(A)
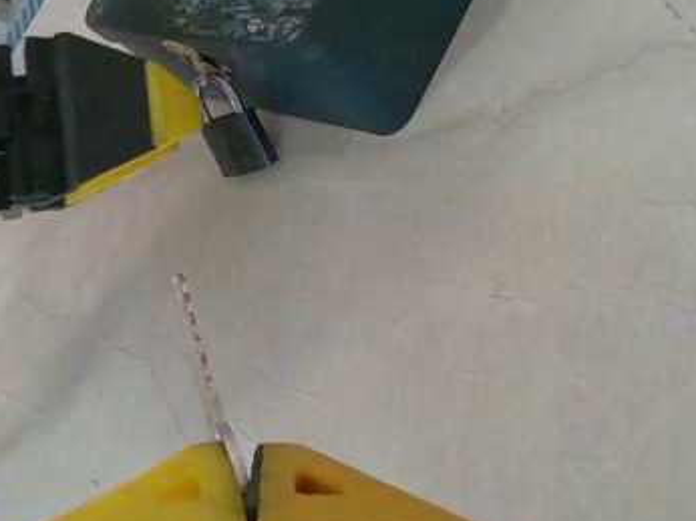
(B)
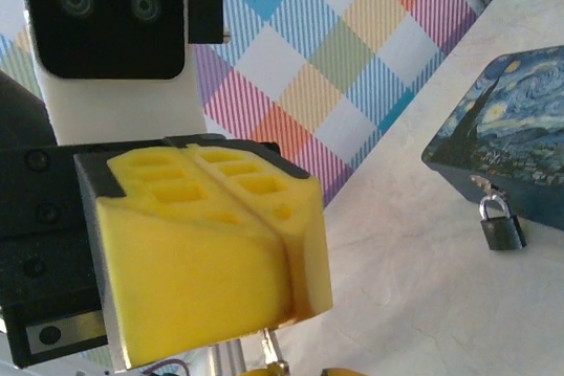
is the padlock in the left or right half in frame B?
right
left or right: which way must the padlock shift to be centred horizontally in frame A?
right
